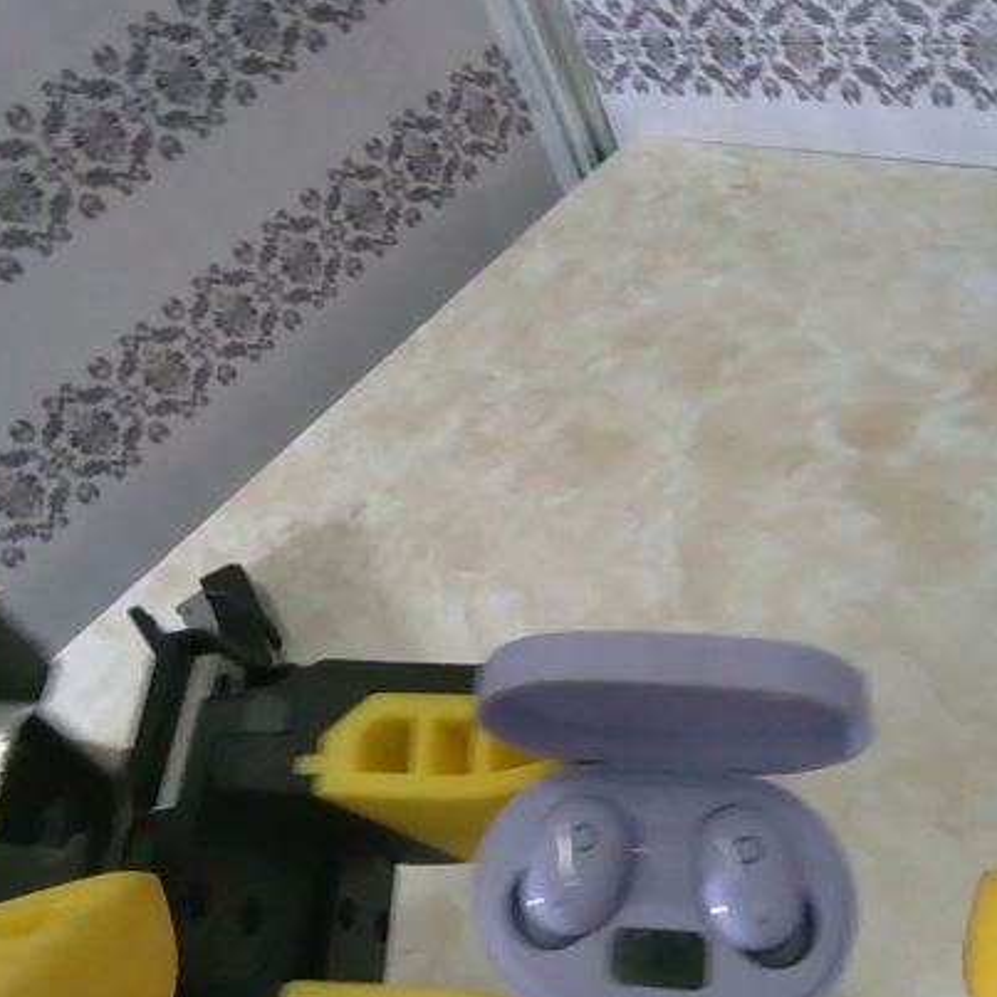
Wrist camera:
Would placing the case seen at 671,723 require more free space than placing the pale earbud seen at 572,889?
yes
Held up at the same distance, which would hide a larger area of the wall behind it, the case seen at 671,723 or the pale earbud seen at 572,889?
the case
